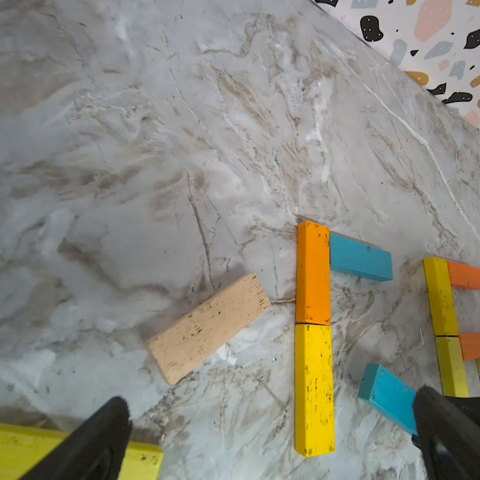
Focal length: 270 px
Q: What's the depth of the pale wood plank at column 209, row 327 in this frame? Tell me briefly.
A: The camera is 18.8 centimetres from the pale wood plank at column 209, row 327.
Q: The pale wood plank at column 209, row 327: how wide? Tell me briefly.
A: Just about 3.1 centimetres.
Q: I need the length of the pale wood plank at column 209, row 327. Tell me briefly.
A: I make the pale wood plank at column 209, row 327 about 8.7 centimetres.
